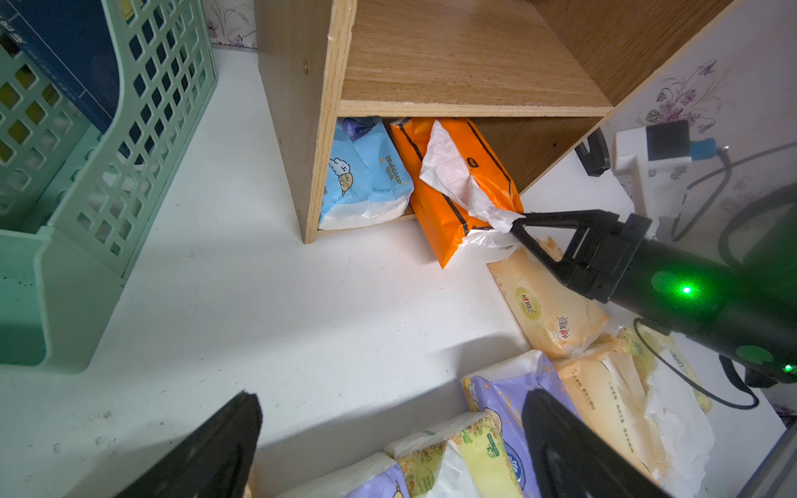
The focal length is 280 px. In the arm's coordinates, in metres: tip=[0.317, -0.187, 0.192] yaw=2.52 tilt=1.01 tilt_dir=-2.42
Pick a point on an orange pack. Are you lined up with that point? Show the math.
Orange pack: pixel (446, 223)
Where the gripper would land if lowered vertically: (325, 408)
Gap right in the image ≈ 0.093 m
Gap up in the image ≈ 0.153 m
Image right, in the arm's axes = (cos(yaw), sin(yaw)) = (cos(2.52), sin(2.52)) = (-0.813, 0.582)
Image up, in the arm's axes = (-sin(yaw), cos(yaw)) = (-0.582, -0.813)
Move = gap right × image right + gap up × image up = 0.093 × (-0.813, 0.582) + 0.153 × (-0.582, -0.813) = (-0.165, -0.070) m
New position = tip + move = (0.317, -0.187) + (-0.165, -0.070) = (0.152, -0.257) m
Distance to move = √((-0.165)² + (-0.070)²) = 0.179 m
Lined up (within 0.02 m)? 0.179 ≥ 0.02, so no
